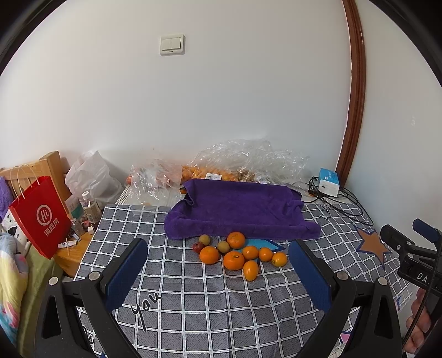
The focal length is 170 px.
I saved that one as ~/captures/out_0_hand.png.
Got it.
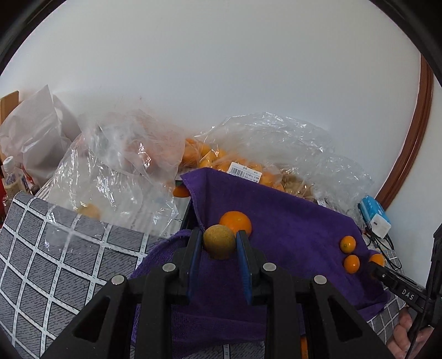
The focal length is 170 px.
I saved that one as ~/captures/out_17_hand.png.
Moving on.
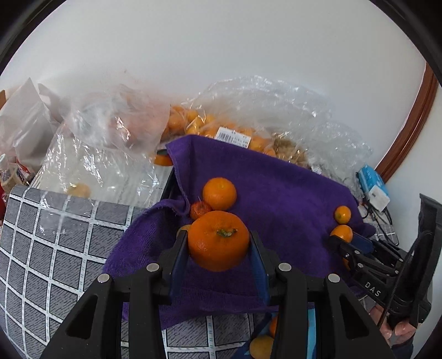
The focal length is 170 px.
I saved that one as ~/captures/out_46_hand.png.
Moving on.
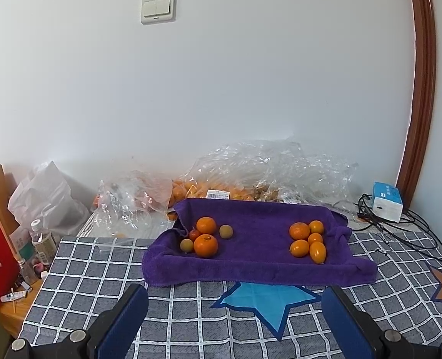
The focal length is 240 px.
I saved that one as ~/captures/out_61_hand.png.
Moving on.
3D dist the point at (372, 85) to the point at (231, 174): 50.6 centimetres
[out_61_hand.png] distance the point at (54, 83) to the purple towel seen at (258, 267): 75.1 centimetres
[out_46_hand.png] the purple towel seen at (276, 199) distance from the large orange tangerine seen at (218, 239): 16.9 centimetres
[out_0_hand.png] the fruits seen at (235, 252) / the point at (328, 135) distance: 67.8 centimetres
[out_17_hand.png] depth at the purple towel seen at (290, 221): 26.2 centimetres
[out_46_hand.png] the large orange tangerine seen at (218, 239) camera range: 9.5 centimetres
